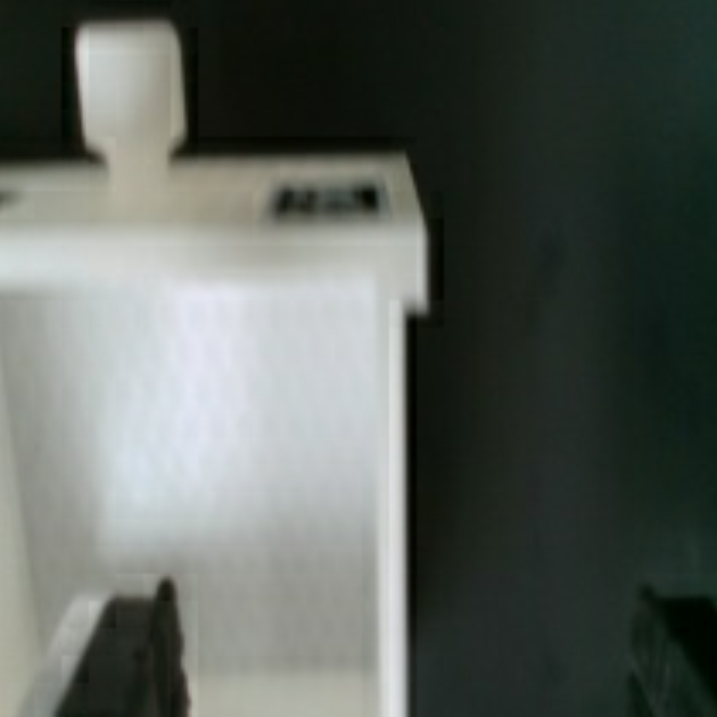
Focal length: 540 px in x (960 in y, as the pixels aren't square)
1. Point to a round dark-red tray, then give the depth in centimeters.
The camera can't see the round dark-red tray from here.
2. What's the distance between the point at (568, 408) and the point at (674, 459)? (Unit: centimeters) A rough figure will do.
3 cm
